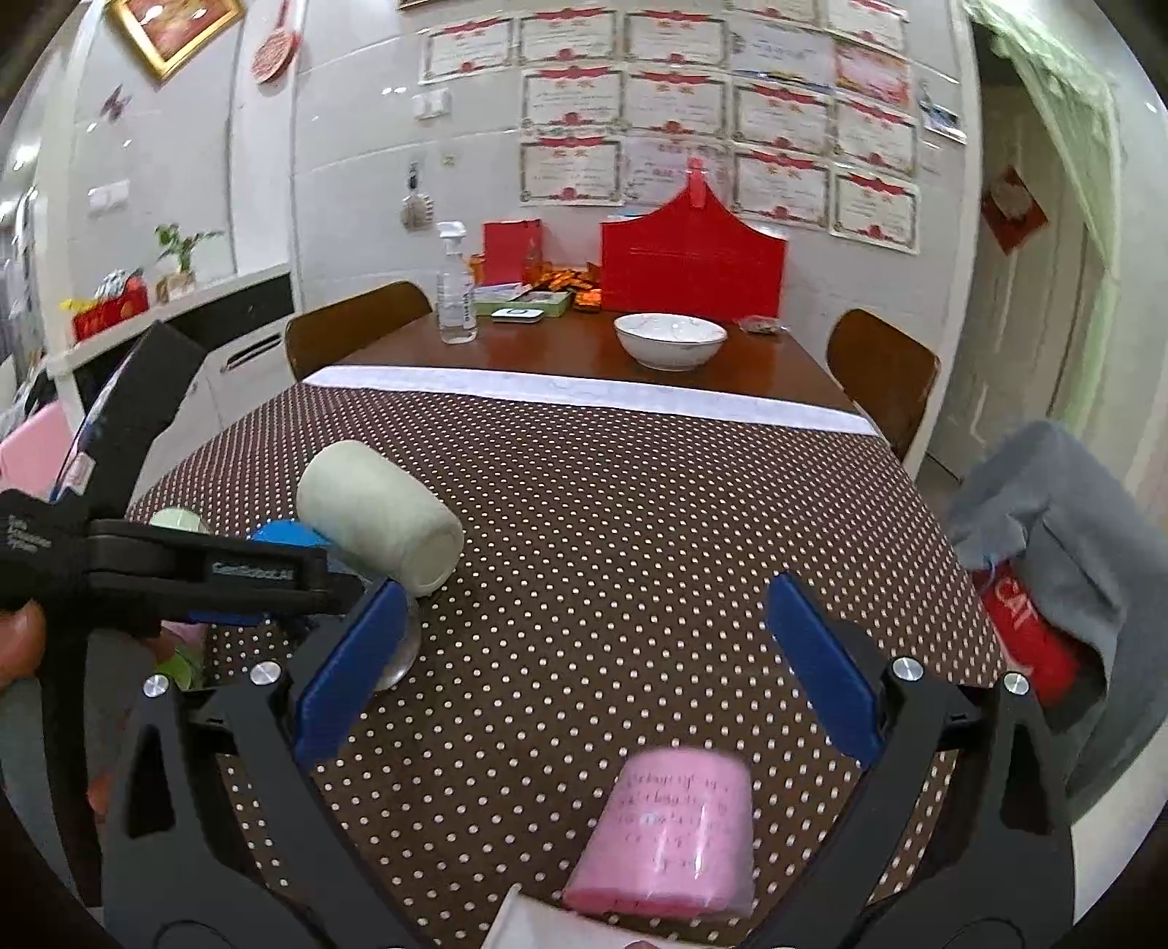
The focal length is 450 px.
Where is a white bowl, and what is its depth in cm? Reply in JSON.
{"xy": [666, 347], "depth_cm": 59.1}
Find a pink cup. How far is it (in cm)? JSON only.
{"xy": [671, 812], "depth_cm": 11.3}
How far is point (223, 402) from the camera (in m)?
1.02
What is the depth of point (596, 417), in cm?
49.6
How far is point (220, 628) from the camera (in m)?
0.22
